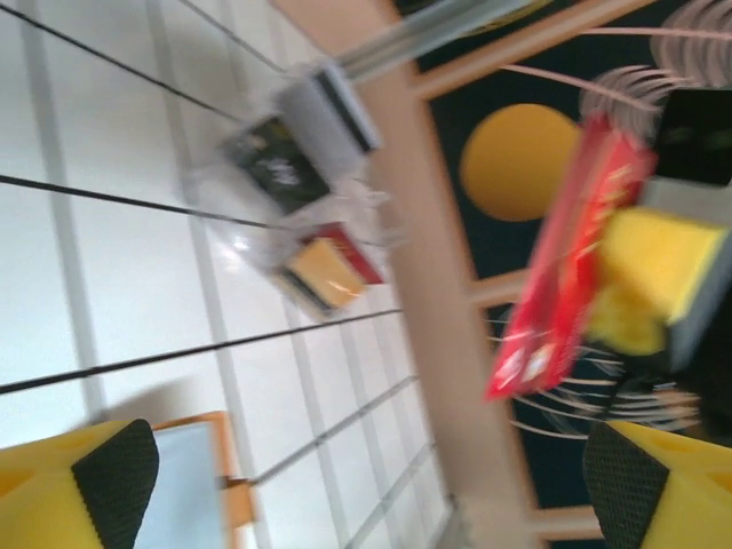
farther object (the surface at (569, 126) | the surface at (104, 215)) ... surface at (569, 126)
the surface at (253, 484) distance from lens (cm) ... 31.6
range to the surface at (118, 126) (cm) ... 29.0
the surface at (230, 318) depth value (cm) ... 34.0
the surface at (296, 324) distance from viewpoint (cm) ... 42.1
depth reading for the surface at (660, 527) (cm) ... 7.1
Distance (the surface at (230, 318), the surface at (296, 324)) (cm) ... 9.0
